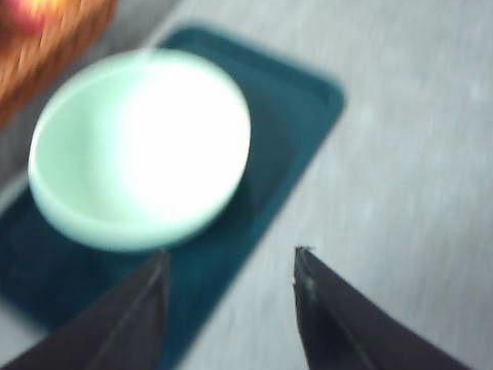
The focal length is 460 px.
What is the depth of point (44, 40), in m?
0.328
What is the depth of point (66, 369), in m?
0.071
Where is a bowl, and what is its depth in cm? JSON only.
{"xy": [142, 139], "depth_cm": 32.9}
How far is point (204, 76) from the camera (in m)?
0.298
